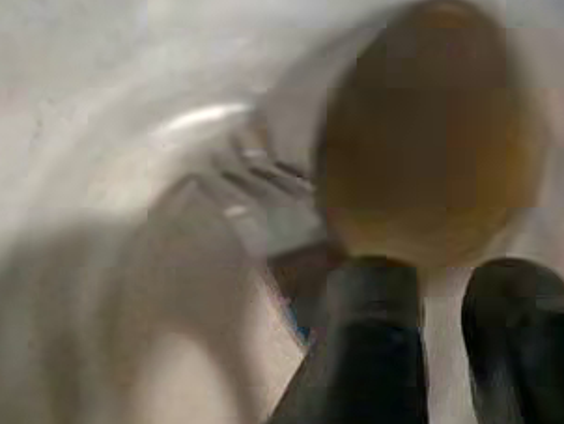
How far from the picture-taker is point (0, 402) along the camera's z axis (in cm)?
12.8

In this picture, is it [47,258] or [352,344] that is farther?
[47,258]

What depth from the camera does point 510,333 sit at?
78 mm

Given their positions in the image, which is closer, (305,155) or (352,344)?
(352,344)

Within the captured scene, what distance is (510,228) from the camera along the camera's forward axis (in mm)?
135

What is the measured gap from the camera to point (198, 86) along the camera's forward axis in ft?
0.47

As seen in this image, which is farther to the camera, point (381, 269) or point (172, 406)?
point (172, 406)

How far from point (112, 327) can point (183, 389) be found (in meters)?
0.02

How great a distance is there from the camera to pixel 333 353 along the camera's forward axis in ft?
0.25

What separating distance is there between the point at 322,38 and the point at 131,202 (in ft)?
0.15

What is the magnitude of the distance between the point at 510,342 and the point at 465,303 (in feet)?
0.06

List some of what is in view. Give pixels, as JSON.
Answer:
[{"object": "gold spoon", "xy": [426, 124]}]

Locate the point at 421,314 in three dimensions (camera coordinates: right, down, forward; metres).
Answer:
(0.016, 0.012, 0.087)

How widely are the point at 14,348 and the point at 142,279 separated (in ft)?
0.08

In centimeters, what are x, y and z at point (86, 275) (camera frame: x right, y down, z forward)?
(-3.4, 1.1, 13.9)

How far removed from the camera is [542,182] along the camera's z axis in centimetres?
13.2

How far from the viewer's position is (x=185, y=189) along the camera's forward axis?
0.15 metres

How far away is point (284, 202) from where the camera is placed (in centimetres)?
14.0
